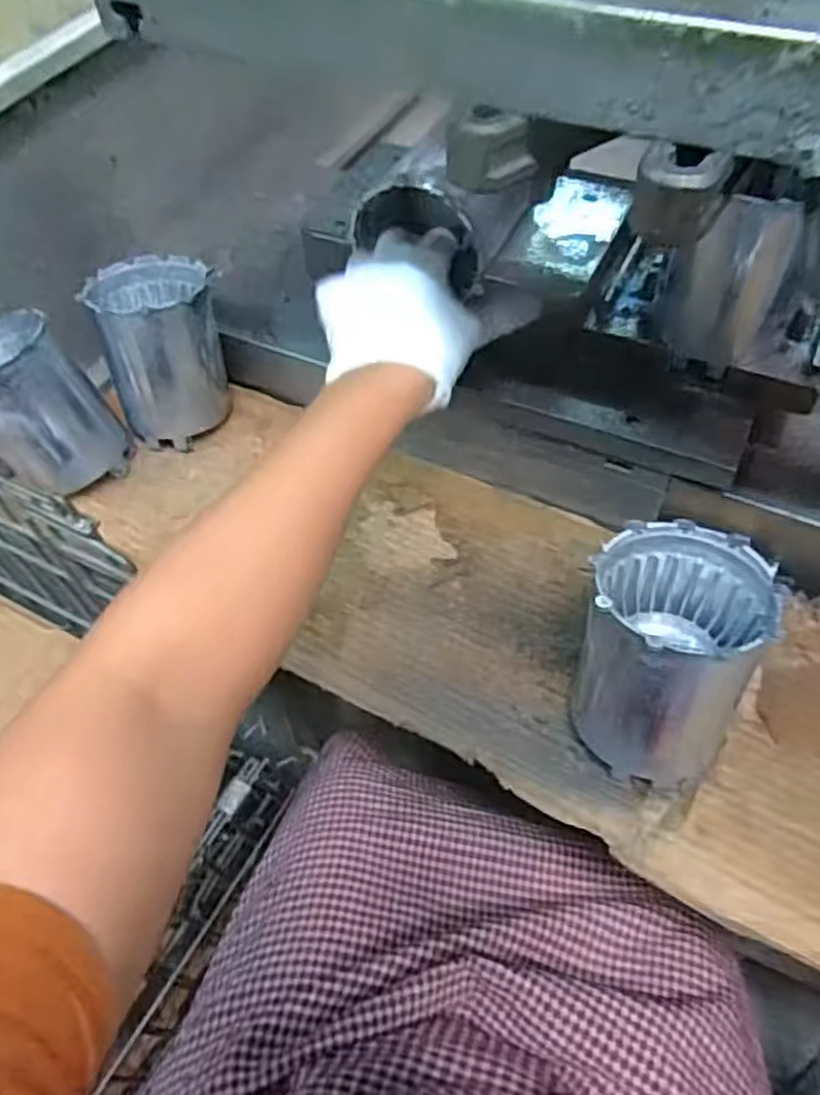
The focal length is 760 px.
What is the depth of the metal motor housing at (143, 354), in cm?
62.6
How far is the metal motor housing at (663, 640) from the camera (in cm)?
43.8
